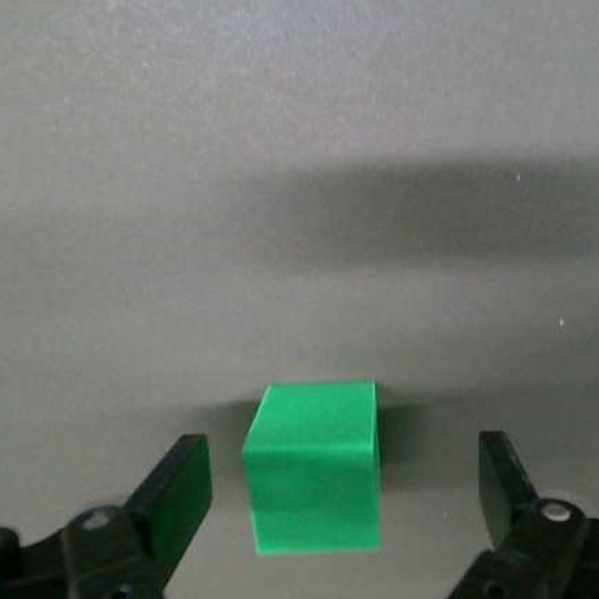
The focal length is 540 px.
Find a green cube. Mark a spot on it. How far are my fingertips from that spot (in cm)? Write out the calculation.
Where the fingertips would meet: at (345, 475), depth: about 16.4 cm
Green cube: at (312, 442), depth: about 13.7 cm
Ahead = object depth - fingertip depth = 13.7 - 16.4 = -2.7 cm
Right of the fingertips: about -0.7 cm
Down from the fingertips: about -1.9 cm
Straight-line distance = sqrt(ahead^2 + right^2 + down^2) = sqrt((-2.7)^2 + (-0.7)^2 + (-1.9)^2) = 3.4 cm
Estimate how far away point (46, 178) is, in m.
0.145
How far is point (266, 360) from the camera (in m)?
0.160
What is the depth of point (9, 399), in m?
0.163
